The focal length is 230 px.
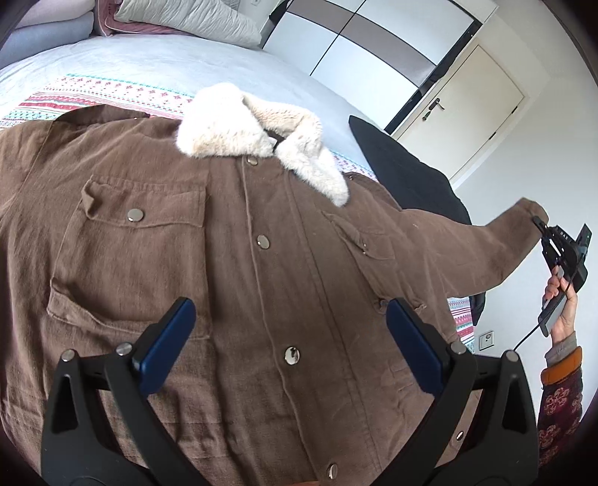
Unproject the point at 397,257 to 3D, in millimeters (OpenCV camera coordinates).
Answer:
(157, 32, 309)

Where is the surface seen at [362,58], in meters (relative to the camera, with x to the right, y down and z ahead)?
(0.634, -1.561, 1.508)

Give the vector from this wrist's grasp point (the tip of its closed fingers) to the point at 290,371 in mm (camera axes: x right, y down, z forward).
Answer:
(1, 65, 18)

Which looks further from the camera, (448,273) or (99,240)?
(448,273)

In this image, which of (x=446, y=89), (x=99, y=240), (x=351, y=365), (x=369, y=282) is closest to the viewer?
(x=99, y=240)

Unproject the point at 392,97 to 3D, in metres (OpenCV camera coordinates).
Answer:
(0.894, -1.201, 1.597)

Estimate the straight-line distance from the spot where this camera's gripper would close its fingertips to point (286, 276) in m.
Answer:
0.070

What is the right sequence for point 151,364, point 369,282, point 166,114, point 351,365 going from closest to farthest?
1. point 151,364
2. point 351,365
3. point 369,282
4. point 166,114

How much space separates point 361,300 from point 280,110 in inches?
11.60

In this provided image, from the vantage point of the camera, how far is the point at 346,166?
0.495m

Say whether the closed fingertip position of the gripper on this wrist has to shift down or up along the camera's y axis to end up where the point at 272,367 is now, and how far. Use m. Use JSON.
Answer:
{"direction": "down", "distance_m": 0.061}

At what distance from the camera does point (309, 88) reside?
35.62 inches

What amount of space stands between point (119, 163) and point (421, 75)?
2178 mm

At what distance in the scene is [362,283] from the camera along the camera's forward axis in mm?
234

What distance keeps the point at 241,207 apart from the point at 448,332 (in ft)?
1.033

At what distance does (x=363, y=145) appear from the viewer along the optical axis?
610mm

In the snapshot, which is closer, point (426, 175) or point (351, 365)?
point (351, 365)

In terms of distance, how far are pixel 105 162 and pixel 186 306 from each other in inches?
7.32

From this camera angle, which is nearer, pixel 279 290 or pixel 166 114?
pixel 279 290

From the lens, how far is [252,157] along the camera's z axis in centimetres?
26.3

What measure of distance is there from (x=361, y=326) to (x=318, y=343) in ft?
0.177

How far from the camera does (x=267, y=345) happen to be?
0.156 meters

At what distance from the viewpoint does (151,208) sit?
0.170m

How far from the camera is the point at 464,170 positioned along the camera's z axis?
203.4cm

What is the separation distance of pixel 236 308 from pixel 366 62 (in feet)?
7.193

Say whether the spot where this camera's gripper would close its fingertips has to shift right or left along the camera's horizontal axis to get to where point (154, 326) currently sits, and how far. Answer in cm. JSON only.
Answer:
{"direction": "left", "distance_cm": 5.5}

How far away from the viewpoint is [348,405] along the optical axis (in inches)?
5.87
